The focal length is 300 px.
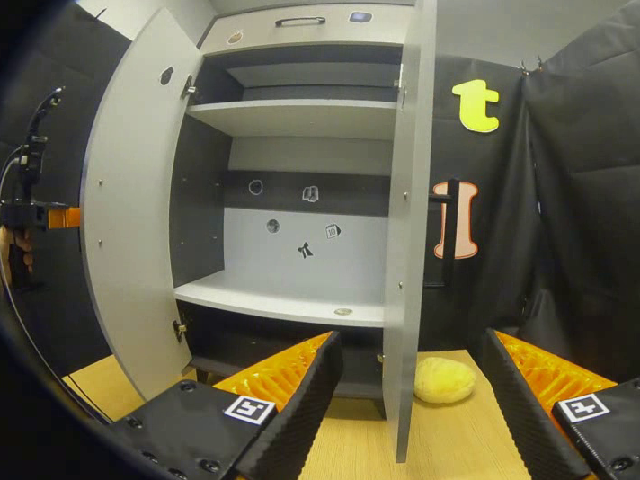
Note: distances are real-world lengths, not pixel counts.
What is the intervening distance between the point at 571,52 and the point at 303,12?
0.326 metres

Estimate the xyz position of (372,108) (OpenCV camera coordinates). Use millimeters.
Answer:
(30, -99, 171)

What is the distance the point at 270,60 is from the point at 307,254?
0.202 m

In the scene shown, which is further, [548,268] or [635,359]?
[548,268]

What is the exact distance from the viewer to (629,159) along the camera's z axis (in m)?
0.130

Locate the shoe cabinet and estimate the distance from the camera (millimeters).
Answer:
(303, 119), 210 millimeters

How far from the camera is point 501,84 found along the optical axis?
0.316 m

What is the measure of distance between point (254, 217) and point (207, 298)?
10.9 centimetres

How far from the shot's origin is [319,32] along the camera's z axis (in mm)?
161

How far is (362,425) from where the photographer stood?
0.194 meters

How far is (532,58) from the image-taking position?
12.69 inches

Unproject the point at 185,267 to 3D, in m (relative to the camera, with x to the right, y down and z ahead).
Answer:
(-0.121, 0.029, 0.235)

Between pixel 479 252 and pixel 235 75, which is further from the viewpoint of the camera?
pixel 479 252

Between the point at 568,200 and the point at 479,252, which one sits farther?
the point at 479,252

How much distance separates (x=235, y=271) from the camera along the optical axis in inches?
11.59

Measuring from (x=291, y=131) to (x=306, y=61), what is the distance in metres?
0.074

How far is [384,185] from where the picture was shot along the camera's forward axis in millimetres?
254

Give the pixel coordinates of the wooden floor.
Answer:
(447, 451)

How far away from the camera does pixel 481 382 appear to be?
24.0 centimetres
